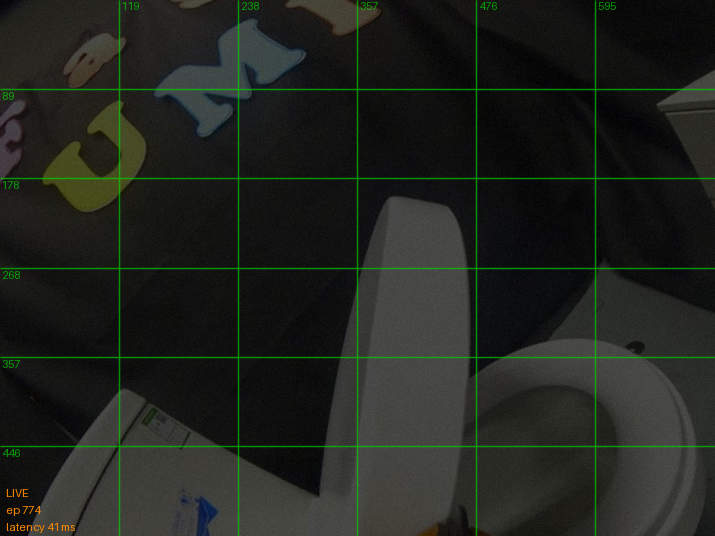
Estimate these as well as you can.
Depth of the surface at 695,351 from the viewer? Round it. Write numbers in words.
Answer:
Twenty-five inches.
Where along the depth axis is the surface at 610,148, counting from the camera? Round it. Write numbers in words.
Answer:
Thirty-six inches.
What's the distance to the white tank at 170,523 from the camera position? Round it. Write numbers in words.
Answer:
Thirteen inches.
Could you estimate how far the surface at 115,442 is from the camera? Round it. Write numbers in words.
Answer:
Fifteen inches.
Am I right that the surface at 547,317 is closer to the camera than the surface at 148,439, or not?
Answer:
No.
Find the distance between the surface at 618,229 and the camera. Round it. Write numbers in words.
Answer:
Forty-one inches.
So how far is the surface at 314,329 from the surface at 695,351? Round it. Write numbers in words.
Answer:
Thirty-seven inches.
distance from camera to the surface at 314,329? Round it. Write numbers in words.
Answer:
Forty-four inches.
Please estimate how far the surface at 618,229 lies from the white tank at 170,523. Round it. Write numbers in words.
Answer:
Forty-nine inches.
